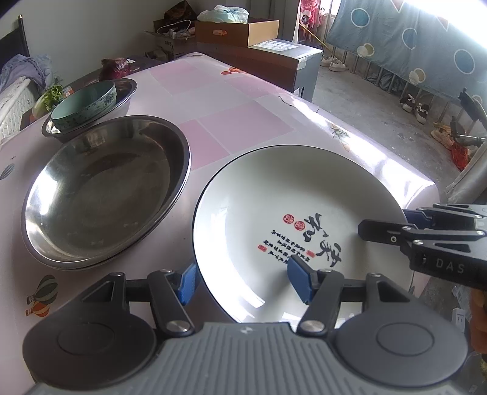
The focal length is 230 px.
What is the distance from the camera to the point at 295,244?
176mm

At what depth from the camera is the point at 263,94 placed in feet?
1.162

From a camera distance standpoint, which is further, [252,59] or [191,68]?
[252,59]

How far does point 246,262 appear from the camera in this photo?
0.162 meters

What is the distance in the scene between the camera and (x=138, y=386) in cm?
3.6

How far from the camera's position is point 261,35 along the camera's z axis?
87.5cm

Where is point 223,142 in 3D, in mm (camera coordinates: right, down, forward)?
(-27, -80, 269)

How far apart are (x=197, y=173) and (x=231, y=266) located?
11.9cm

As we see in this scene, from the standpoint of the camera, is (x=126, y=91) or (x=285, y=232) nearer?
(x=285, y=232)

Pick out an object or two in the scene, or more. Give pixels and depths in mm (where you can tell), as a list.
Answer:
- pink table [232, 91]: 356 mm
- steel basin [104, 188]: 213 mm
- green bowl [84, 105]
- white plate [283, 212]: 189 mm

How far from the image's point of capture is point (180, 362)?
0.152 feet

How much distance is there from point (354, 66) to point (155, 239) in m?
2.561

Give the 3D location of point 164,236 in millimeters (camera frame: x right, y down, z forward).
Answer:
(-71, 25, 188)

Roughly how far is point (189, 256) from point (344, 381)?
0.156 meters

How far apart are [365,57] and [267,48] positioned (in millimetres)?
1555

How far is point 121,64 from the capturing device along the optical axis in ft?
1.535

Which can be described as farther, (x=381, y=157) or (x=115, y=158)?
(x=381, y=157)

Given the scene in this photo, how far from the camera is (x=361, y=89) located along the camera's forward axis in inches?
64.54
